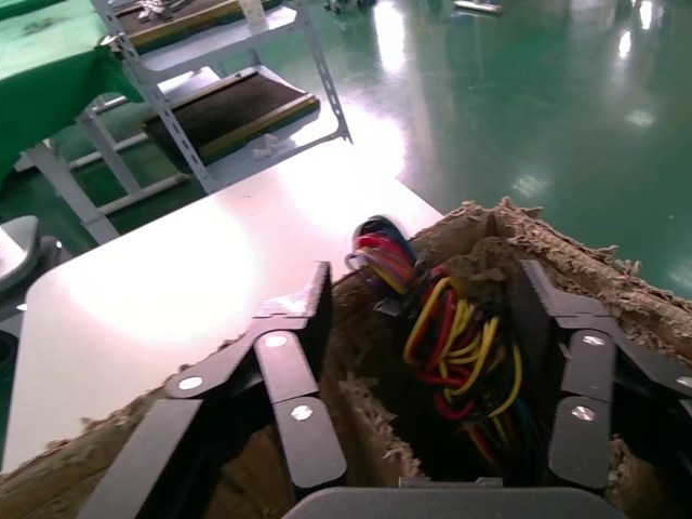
Q1. Estimate depth: the spot at column 464, row 154. Answer in centimetres. Answer in JSON.
A1. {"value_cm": 208}

Q2. how far is the spot at column 214, row 155 from the spot at column 464, row 154 in real life
Answer in centimetres. Answer in JSON.
A2. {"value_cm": 108}

Q3. Which has more distance from the camera: the spot at column 28, row 45 or the spot at column 620, row 26? Answer in JSON.
A3. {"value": "spot at column 620, row 26"}

Q4. The spot at column 554, row 129 vs the spot at column 460, row 93: is the first one nearer the camera? Answer in JSON.
A4. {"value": true}

Q5. Depth reading at the spot at column 305, row 191, in centimetres? Answer in JSON.
A5. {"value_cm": 80}

Q6. quick q: the spot at column 214, row 155 under 80 centimeters from the cam? Answer in JSON.
A6. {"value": false}

